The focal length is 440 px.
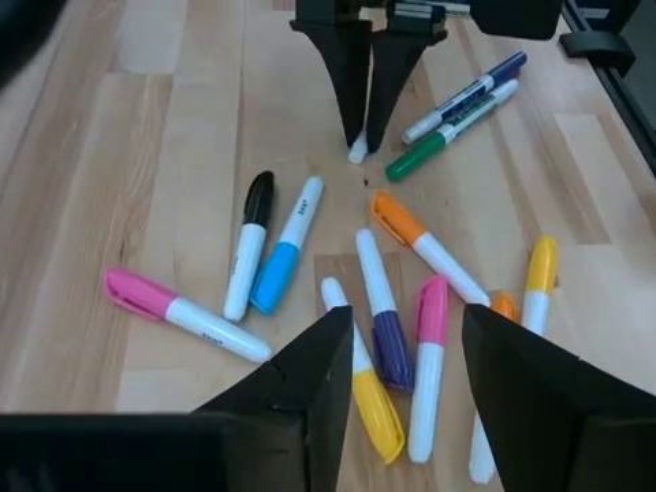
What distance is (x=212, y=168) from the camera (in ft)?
0.88

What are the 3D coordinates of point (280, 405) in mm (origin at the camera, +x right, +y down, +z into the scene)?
(-6, 22, 61)

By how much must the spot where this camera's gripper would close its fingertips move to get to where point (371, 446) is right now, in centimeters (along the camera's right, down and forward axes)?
(-0.2, 6.6, 8.0)

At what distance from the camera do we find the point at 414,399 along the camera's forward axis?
0.627 feet

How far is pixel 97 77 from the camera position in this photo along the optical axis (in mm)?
306

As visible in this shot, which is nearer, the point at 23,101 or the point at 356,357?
the point at 356,357

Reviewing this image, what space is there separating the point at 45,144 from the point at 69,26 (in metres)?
0.12

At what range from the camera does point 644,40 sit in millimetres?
1810

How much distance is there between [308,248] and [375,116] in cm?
8.8

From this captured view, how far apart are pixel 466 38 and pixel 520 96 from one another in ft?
0.24

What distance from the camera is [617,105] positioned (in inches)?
12.37

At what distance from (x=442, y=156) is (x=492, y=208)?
0.05 meters

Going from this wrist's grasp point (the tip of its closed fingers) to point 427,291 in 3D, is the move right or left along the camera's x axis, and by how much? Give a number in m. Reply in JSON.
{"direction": "right", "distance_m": 0.029}

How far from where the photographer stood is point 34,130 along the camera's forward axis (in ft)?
0.91

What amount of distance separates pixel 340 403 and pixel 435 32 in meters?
0.21

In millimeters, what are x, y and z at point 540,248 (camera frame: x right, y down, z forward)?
(118, 1, 234)

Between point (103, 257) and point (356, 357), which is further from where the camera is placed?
point (103, 257)

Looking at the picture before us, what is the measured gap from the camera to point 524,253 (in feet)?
0.79

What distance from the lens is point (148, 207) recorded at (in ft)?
0.82

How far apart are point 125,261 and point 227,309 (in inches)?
2.47

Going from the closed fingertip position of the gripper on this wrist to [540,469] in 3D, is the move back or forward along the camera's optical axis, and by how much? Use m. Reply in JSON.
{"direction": "back", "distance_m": 0.042}

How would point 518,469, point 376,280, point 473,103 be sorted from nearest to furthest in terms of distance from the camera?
point 518,469
point 376,280
point 473,103

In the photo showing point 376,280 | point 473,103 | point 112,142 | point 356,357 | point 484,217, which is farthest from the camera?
point 473,103

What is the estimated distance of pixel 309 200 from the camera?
24.6 centimetres

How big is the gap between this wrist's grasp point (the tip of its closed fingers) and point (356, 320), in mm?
112

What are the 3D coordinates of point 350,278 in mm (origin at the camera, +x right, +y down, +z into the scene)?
(12, 17, 231)

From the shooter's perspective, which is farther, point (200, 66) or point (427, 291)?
point (200, 66)
